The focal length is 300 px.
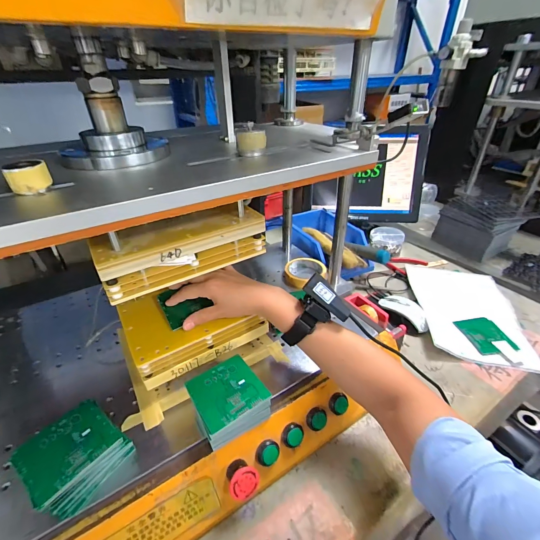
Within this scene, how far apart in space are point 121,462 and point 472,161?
1275mm

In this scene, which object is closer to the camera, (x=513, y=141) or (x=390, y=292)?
(x=390, y=292)

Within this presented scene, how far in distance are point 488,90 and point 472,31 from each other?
0.179m

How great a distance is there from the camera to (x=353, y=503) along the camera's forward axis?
15.32 inches

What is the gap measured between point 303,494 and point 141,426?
235mm

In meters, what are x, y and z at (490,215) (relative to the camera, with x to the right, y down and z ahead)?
(0.588, -0.146, 0.794)

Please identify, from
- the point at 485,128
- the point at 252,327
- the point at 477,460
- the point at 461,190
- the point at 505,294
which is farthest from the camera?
the point at 461,190

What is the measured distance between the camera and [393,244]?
2.853ft

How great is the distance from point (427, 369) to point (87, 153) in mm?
648

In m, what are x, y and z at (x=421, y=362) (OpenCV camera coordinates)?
(0.291, 0.178, 0.571)

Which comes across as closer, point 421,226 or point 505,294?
point 505,294

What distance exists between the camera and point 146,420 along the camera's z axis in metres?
0.400

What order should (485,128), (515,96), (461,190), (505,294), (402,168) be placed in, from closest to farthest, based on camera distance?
(505,294), (402,168), (485,128), (461,190), (515,96)

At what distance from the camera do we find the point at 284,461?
16.09 inches

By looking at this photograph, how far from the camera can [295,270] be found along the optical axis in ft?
2.255

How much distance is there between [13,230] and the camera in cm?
22.8

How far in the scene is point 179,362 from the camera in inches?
16.32

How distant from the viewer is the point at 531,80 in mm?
1204

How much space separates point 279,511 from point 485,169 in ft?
4.661

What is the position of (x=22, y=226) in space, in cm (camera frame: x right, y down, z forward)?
(-19.2, -3.4, 23.1)

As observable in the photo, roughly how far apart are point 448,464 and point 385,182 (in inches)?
30.85

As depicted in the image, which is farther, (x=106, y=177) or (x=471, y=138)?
(x=471, y=138)

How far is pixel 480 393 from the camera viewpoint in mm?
511
